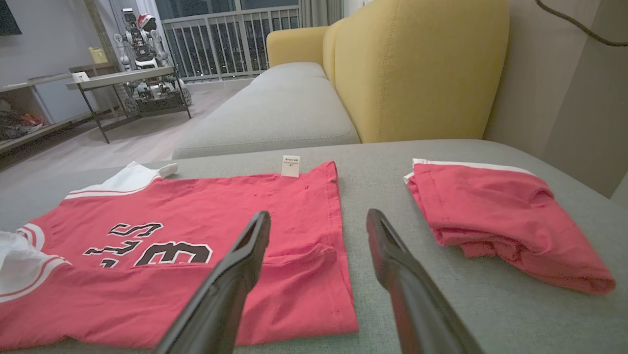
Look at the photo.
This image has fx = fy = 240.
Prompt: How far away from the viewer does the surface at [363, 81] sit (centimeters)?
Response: 67.2 centimeters

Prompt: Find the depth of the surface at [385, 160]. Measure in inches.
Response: 16.3 inches

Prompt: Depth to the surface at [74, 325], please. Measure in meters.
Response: 0.183 meters

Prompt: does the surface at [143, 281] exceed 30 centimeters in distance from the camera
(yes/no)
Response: no

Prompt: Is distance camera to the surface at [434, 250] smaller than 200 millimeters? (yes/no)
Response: no

